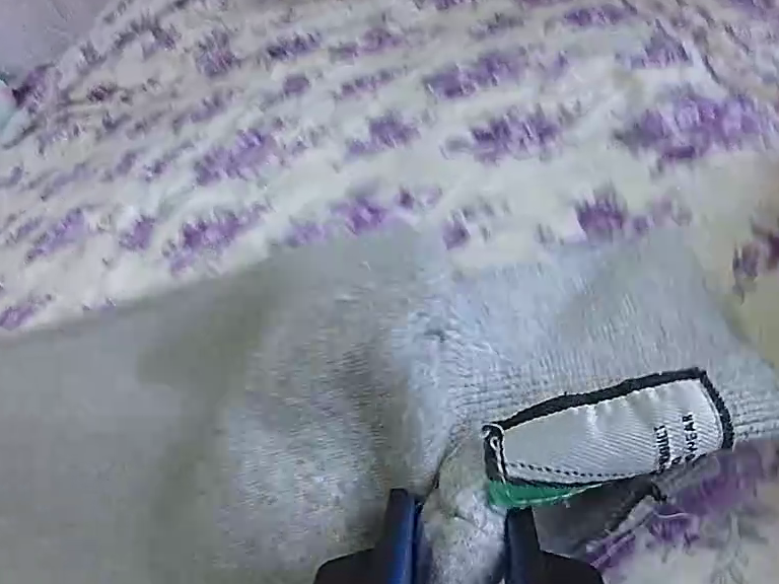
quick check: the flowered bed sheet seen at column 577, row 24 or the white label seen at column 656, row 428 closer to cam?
the white label
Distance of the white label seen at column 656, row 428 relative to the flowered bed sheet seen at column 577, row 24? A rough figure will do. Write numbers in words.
thirty-five centimetres
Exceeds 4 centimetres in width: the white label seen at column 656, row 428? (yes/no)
no
